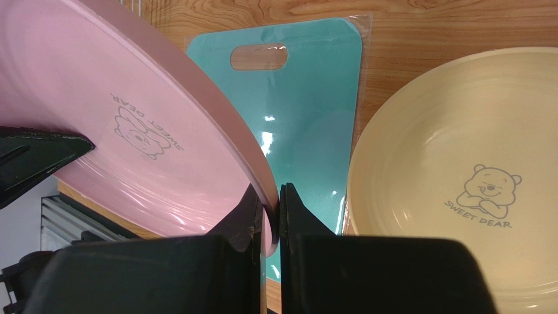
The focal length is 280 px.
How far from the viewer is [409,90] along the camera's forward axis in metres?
0.22

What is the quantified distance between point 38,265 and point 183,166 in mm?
380

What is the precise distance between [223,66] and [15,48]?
24.9 cm

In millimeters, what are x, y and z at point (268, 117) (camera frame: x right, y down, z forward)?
(-8, -46, 335)

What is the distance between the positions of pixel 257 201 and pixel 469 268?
0.277ft

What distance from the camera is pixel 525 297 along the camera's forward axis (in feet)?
0.68

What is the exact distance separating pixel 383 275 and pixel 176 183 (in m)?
0.17

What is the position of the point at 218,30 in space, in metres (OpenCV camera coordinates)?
(-0.075, -0.165, 0.369)

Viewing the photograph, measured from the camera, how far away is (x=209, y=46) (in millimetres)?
378

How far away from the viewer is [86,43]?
113mm

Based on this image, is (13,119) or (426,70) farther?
(426,70)

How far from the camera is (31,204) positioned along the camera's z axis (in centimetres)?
65.7

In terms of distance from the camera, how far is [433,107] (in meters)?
0.22

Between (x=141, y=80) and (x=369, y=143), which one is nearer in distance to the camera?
(x=141, y=80)

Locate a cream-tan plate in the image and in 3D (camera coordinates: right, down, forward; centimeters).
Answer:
(459, 182), at (15.2, 2.2, 23.0)

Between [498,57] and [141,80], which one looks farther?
[498,57]

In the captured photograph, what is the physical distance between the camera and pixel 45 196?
675 millimetres

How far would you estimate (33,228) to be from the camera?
67.5cm
